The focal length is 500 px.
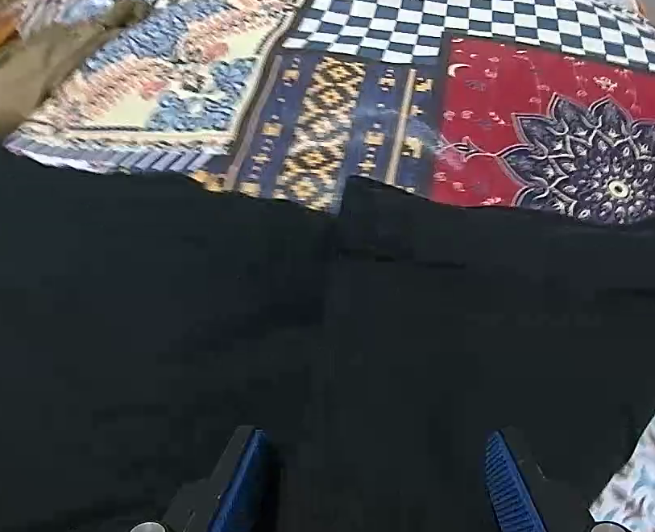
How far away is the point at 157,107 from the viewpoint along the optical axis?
256 mm

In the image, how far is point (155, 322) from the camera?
15.3 centimetres

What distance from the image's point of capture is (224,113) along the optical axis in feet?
0.808

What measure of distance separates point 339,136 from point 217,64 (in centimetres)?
9.6

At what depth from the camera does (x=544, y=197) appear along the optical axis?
0.681 feet

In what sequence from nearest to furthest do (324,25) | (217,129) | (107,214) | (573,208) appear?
(107,214), (573,208), (217,129), (324,25)

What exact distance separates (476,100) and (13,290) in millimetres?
224

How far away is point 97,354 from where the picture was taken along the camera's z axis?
145mm

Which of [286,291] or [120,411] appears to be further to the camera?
[286,291]

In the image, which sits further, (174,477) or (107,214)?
(107,214)

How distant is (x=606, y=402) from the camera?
0.138 meters

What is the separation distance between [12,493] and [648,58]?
38.9 centimetres

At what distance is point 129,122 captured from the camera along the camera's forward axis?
25.4 cm

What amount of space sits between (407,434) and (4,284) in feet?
0.493

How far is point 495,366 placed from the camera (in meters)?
0.145

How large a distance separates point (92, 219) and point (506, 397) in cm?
15.8

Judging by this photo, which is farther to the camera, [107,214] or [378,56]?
[378,56]

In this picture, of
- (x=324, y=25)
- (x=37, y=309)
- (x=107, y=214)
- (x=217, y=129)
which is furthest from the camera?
(x=324, y=25)

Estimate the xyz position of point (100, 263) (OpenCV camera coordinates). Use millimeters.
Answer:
(-80, -3, 163)

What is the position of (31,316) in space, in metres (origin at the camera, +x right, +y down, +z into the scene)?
(-0.103, 0.014, 0.150)

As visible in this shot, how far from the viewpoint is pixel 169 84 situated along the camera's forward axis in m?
0.263

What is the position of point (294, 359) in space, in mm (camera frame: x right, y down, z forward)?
(-10, 28, 149)

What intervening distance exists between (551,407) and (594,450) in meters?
0.020
